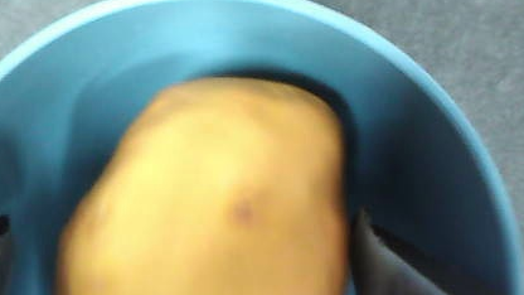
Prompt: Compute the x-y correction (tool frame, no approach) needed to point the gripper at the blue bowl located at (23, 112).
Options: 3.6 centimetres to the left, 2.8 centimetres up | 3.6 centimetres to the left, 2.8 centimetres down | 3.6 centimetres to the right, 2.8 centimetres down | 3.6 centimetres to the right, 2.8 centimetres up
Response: 3.6 centimetres to the left, 2.8 centimetres up

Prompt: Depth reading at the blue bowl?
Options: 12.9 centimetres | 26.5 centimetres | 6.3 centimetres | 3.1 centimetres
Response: 12.9 centimetres

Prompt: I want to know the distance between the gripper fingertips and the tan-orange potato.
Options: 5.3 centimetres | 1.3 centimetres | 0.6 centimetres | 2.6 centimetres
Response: 2.6 centimetres

